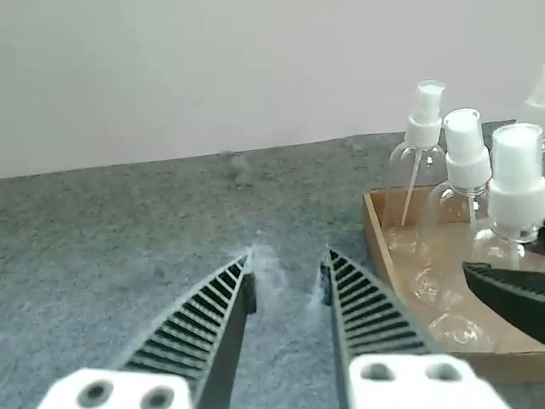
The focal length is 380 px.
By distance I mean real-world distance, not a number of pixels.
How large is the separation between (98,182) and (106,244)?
11.6cm

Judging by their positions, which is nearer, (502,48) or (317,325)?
(317,325)

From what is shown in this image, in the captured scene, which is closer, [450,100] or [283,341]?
[283,341]

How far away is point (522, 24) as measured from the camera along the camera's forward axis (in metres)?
0.41

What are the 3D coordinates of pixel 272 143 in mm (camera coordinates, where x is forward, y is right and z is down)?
(481, 2, -76)

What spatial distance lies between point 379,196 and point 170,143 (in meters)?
0.27

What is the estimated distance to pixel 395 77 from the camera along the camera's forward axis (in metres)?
0.44

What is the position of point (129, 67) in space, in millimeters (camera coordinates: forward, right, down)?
(414, -153, -146)

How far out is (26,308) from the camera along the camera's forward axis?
0.32m

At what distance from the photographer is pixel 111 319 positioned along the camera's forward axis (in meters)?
0.30

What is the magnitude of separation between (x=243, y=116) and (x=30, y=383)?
12.87 inches

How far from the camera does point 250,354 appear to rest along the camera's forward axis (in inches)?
10.50

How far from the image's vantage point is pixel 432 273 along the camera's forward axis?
0.31 meters

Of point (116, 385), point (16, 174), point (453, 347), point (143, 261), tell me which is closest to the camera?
point (116, 385)

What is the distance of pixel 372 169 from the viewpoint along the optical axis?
0.43m

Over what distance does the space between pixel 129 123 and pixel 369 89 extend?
0.28 metres

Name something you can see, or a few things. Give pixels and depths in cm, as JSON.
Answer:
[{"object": "pale wall", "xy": [256, 69], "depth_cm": 42.5}, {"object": "dip tube", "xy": [410, 192], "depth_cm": 29.4}]

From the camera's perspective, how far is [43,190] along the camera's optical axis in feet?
1.48
